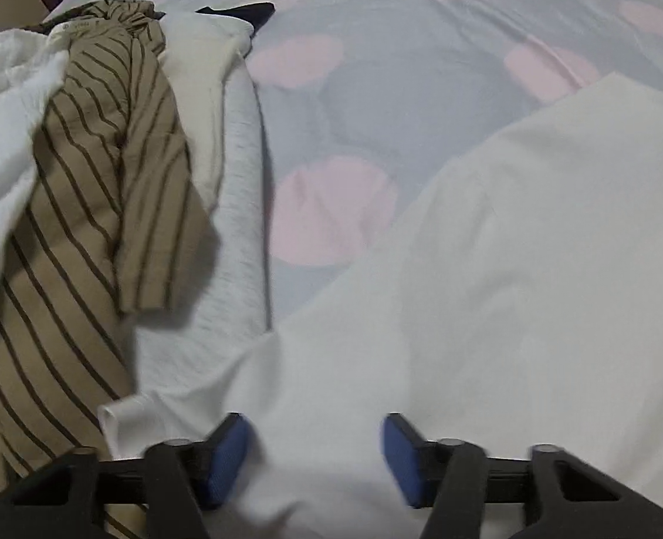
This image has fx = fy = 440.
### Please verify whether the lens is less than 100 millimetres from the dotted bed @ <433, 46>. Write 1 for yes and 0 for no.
0

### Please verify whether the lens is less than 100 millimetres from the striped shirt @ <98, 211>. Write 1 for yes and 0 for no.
0

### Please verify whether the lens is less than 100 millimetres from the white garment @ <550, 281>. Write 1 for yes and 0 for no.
0

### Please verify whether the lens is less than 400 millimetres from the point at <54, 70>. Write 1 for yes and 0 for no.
1

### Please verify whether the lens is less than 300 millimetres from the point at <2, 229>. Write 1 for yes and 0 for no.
1

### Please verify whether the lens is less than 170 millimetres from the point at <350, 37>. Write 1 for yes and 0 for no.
0

